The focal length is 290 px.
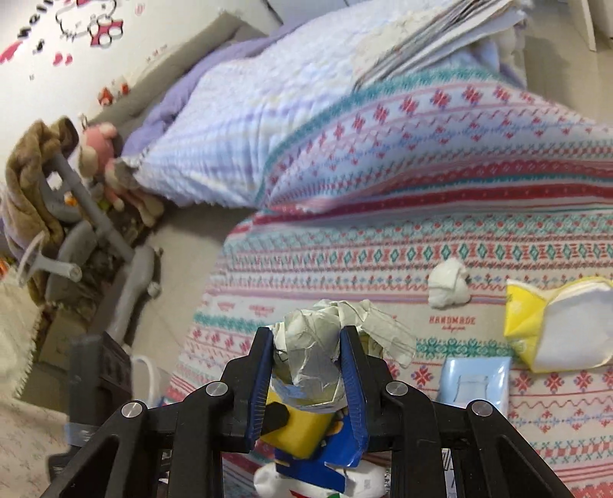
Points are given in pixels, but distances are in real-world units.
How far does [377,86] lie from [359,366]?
240 millimetres

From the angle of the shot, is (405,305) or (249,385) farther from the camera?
(405,305)

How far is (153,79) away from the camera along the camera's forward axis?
133.5 centimetres

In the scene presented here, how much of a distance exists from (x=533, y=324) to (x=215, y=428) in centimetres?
18.5

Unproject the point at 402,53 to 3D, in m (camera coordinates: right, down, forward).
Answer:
(0.084, -0.185, 0.199)

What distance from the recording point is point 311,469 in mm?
159

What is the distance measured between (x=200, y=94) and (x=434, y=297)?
4.304 feet

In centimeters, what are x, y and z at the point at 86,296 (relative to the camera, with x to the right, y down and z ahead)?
(-135.3, 23.0, 134.0)

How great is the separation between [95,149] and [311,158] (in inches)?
58.84

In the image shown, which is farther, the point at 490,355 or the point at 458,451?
the point at 490,355

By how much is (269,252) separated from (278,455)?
0.861ft

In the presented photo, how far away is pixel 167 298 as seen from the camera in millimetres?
1084

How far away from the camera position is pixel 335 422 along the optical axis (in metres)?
0.175

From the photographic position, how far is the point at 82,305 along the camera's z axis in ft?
4.385

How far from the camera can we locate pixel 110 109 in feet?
4.045

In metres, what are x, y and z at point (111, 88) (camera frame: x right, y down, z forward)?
(-1.230, -1.063, 1.219)

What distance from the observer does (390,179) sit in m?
0.269

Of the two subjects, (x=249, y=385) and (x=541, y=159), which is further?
(x=541, y=159)

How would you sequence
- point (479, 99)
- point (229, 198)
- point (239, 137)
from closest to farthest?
point (479, 99) < point (239, 137) < point (229, 198)

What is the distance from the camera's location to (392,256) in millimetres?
284

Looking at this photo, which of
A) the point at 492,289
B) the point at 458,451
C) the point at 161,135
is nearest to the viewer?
the point at 458,451

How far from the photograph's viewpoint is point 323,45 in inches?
22.56

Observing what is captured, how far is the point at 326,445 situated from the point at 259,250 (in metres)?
0.282
